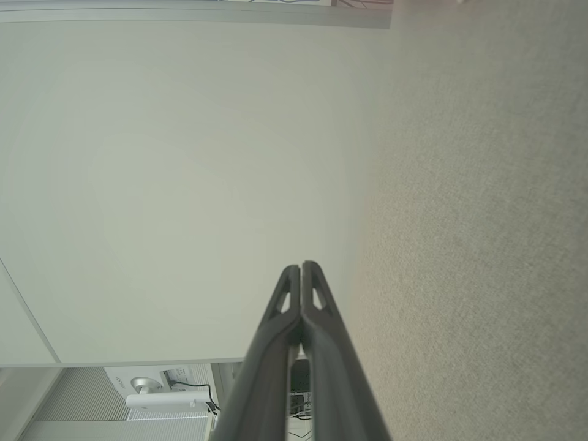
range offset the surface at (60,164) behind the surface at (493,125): 53.2 cm
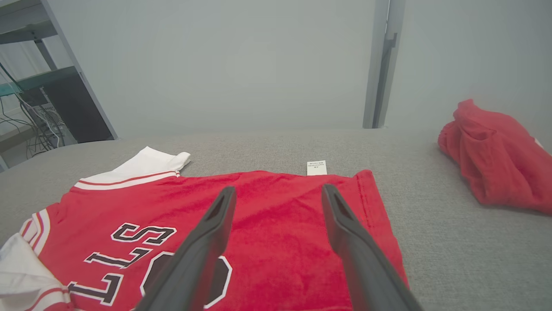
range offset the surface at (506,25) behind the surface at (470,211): 26.7 cm
